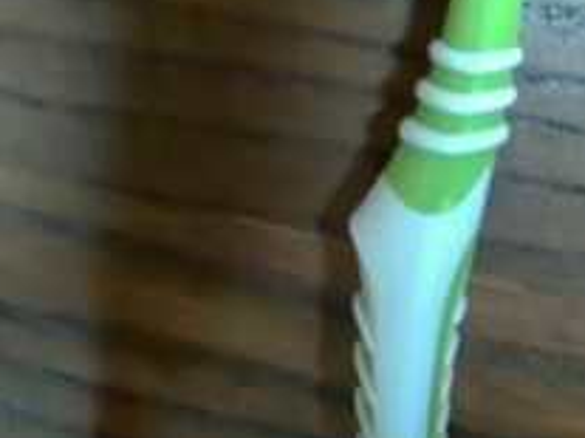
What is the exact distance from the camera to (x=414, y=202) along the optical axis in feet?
0.278

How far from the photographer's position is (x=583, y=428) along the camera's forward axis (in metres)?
0.095

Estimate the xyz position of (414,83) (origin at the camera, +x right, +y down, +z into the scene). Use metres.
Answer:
(0.012, -0.013, 0.086)

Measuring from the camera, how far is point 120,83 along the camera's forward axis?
0.087 m

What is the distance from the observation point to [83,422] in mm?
97

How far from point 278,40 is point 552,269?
35mm

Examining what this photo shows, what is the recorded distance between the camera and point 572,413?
0.311ft

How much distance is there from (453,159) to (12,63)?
4.2 cm

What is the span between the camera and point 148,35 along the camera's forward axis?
86mm

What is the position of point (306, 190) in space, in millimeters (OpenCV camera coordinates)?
(2, -3, 89)

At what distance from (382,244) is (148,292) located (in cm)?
2.4

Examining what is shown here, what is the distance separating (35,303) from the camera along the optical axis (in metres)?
0.093

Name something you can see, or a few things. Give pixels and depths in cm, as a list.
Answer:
- toothbrush [445, 145]: 8.3 cm

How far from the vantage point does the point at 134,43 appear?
0.281ft

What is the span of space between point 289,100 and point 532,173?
0.080 feet
